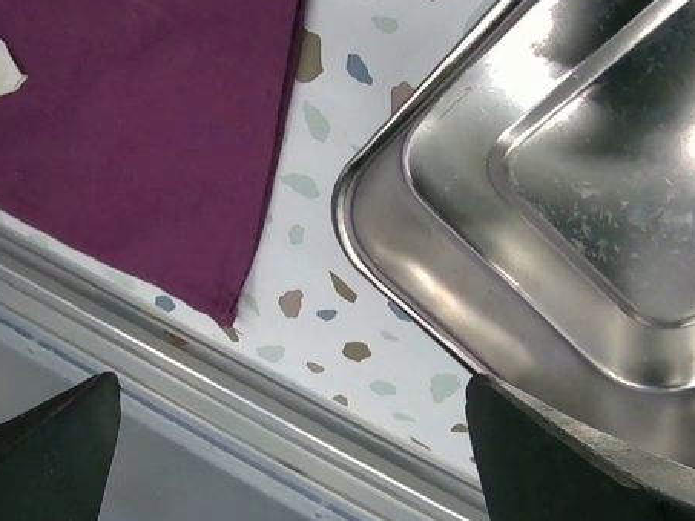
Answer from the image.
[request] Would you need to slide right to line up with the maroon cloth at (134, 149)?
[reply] Nope
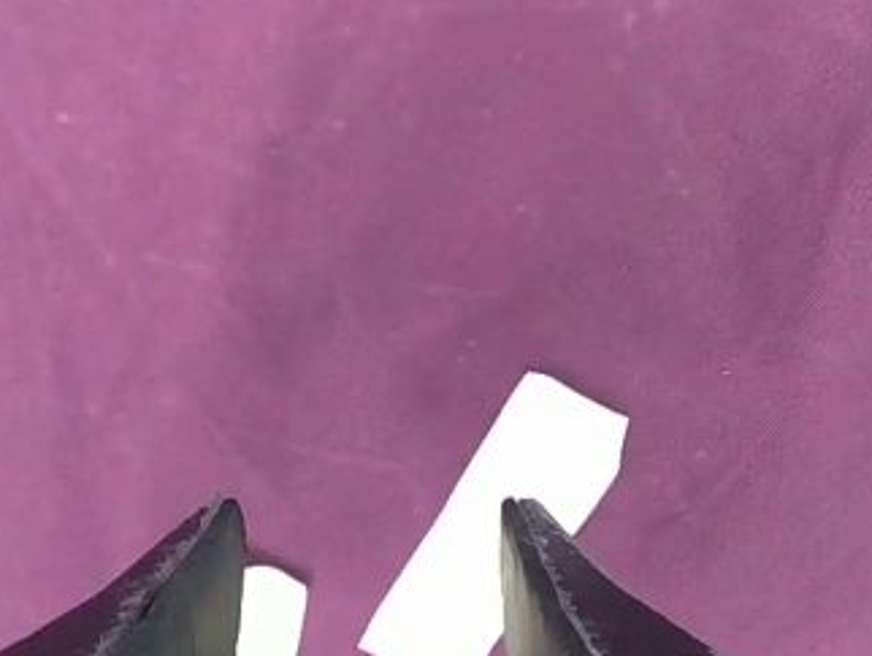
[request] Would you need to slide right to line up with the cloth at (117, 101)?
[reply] Nope
